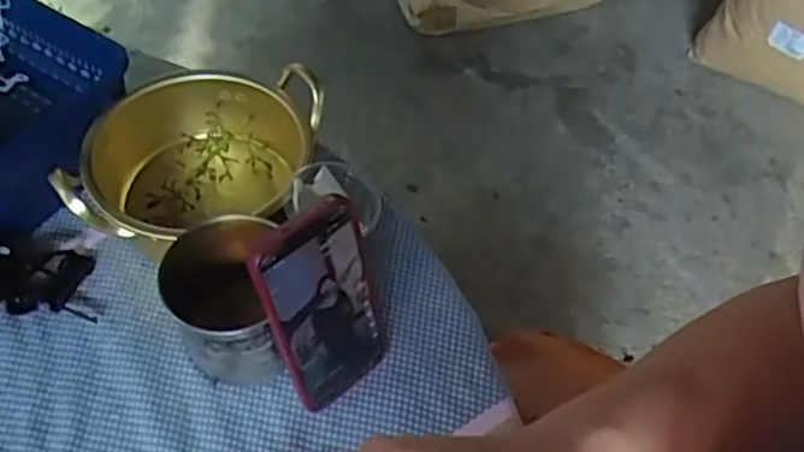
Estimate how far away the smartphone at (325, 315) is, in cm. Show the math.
Edge pixels: (289, 219), (353, 385)
True size across the view ≈ 11.8 cm
Size in pixels = √((353 − 289)² + (385 − 219)²) = 178 px
Focal length ≈ 740 px
Depth = focal length × true size ÷ size in pixels = 740 × 11.8 ÷ 178 = 49.1 cm
